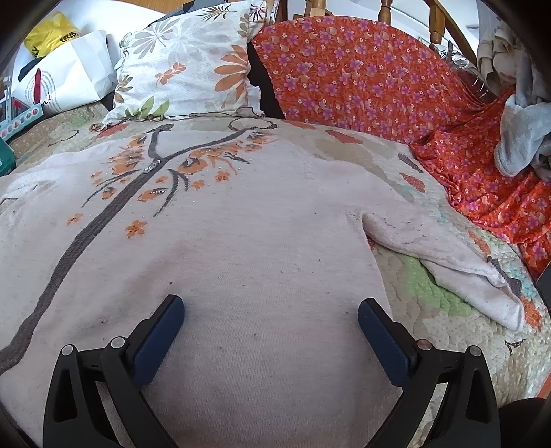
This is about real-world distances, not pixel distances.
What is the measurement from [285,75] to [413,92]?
38.3 centimetres

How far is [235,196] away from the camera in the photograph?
0.600 ft

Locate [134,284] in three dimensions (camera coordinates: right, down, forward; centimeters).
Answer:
(-8.1, 2.8, 10.5)

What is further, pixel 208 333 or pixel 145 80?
pixel 145 80

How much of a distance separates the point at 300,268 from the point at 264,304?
1.41 inches

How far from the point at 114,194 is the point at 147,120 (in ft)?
1.210

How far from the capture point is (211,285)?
0.116 meters

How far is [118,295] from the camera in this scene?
96 mm

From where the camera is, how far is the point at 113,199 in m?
0.163

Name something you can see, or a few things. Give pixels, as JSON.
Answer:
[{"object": "quilt", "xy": [448, 331]}]

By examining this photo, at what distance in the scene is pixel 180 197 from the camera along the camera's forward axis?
17.3 centimetres

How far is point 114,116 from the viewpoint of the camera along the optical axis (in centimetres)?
37.3

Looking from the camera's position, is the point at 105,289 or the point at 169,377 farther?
the point at 105,289

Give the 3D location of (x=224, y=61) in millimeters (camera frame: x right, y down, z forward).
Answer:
(-112, -416, 362)

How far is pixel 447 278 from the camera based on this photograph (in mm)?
141

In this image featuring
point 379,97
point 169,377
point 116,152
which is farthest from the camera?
point 379,97

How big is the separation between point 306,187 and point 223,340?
6.49 inches

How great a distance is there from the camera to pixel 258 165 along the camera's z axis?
0.744 ft
